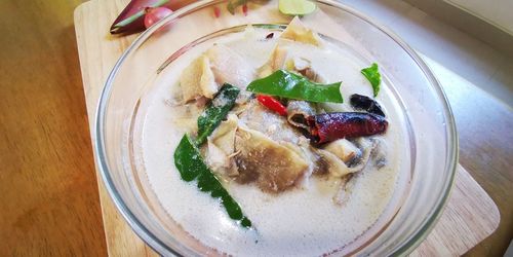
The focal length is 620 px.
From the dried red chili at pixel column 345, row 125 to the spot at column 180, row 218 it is 4.2 inches.
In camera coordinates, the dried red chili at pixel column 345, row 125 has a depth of 13.9 inches.
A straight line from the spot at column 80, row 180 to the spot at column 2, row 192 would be 2.2 inches long.
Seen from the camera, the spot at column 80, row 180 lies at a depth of 17.1 inches.
